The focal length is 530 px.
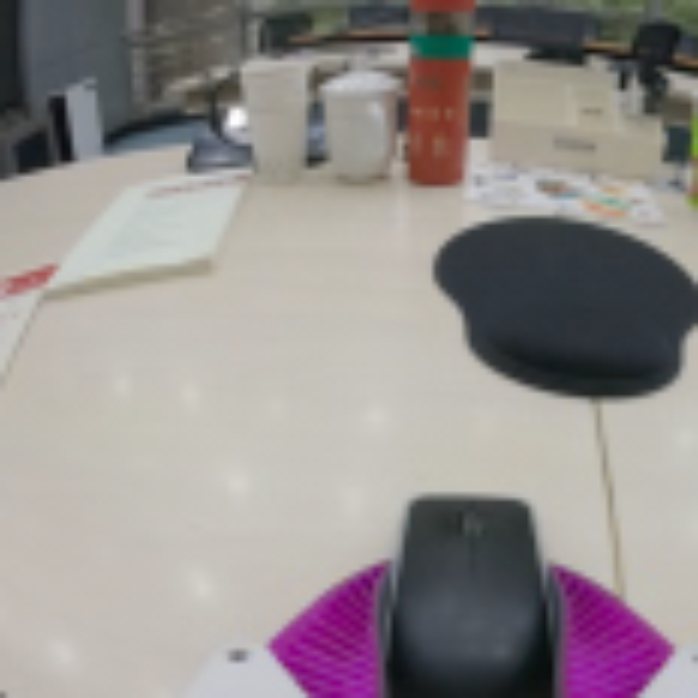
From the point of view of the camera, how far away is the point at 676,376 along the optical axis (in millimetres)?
277

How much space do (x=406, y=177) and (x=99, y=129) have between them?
14.384 feet

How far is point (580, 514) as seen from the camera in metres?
0.213

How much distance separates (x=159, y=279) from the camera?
0.430m

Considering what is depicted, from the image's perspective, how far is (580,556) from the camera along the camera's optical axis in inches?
7.72

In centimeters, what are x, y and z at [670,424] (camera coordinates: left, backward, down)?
(-17.5, -24.9, 4.1)

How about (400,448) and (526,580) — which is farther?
(400,448)

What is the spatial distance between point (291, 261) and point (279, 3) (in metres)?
5.428

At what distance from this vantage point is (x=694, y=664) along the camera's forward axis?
0.076 meters

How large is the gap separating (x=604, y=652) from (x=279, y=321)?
29.9 cm

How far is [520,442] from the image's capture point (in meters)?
0.253

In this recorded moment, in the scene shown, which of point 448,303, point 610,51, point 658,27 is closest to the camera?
point 448,303

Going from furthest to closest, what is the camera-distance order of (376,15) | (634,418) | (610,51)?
1. (376,15)
2. (610,51)
3. (634,418)

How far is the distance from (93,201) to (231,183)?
236 mm

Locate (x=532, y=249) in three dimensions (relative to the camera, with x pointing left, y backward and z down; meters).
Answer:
(-0.146, -0.405, -0.083)

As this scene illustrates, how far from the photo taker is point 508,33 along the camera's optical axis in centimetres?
222.9

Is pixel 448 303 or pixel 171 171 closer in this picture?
pixel 448 303

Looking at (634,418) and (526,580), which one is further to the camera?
(634,418)

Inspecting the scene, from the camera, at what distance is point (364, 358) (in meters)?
0.320

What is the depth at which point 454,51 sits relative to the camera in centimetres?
45.9

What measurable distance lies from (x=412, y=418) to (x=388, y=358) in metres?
0.054

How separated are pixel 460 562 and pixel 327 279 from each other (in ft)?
0.919

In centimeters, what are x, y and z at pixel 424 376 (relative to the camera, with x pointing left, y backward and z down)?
(-4.3, -30.0, 1.5)
